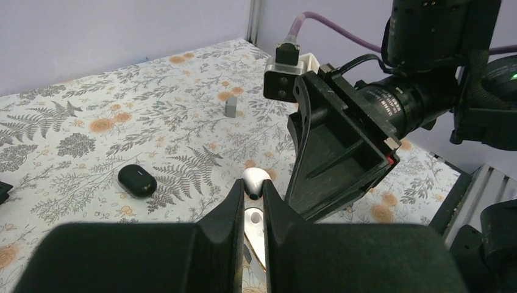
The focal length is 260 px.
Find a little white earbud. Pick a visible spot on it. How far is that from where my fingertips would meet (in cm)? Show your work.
Where the fingertips would meet: pixel (255, 182), depth ≈ 14.9 cm
Little white earbud: pixel (255, 175), depth ≈ 14.4 cm
Forward = object depth - fingertip depth = 14.4 - 14.9 = -0.5 cm
Right of the fingertips ≈ 0.0 cm
Down from the fingertips ≈ -0.4 cm
Straight-line distance = sqrt(forward^2 + right^2 + down^2) = sqrt((-0.5)^2 + 0.0^2 + (-0.4)^2) = 0.6 cm
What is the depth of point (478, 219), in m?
0.461
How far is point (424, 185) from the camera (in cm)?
50.2
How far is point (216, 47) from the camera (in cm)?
78.3
